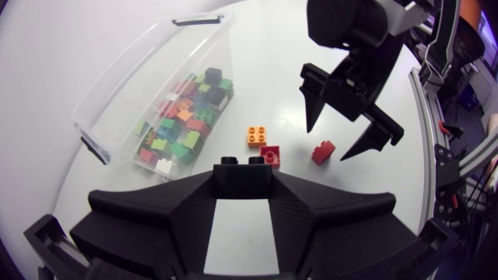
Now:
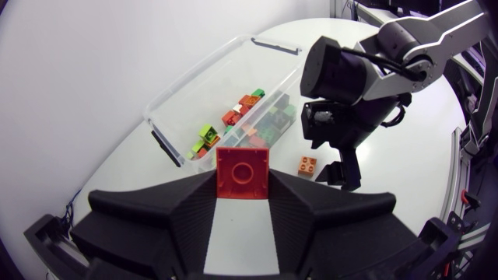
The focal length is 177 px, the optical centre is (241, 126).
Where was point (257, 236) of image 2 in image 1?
[225, 228]
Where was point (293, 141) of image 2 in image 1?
[236, 115]
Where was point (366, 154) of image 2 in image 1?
hidden
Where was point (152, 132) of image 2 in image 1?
[81, 138]
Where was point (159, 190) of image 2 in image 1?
on the gripper
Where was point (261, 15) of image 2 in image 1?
[188, 7]
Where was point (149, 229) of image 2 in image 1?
on the gripper
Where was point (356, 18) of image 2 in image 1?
out of view
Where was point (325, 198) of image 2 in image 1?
on the gripper
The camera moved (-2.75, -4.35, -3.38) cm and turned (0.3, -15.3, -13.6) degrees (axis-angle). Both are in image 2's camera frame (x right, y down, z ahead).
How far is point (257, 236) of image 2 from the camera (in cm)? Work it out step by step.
Match in image 1: (225, 228)
Lens distortion: too large to triangulate
Depth ≈ 27.8 cm
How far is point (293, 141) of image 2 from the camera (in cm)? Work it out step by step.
Match in image 1: (236, 115)
Lens distortion: small
With the camera's turn undone = (236, 115) rotated by (-0.3, 15.3, 13.6) degrees = (286, 120)
Parallax in y = 120 - 141 = -21 px
Pixels from centre = 120 - 126 = -6 px
Depth = (focal length × move down - pixels from centre × move ahead) / parallax = (177 × (-4.35) - (-6) × (-3.38)) / (-21) = (-769.95 - 20.28) / (-21) = -790.23 / (-21) = 37.6 cm
